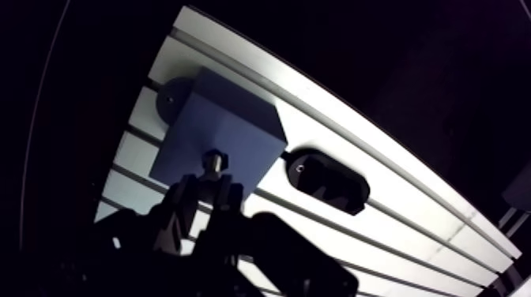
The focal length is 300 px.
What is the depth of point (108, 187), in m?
0.297
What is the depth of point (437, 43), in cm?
112.3
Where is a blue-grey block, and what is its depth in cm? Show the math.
Location: (227, 121)
Opposite edges: (175, 121), (267, 170)
Apparent span = sqrt((267 - 175)^2 + (170 - 121)^2) = 104 px
Physical span ≈ 7.3 cm
Distance = focal length * physical span / apparent span = 300 * 7.3 / 104 = 21.1 cm
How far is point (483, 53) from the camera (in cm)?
114.6
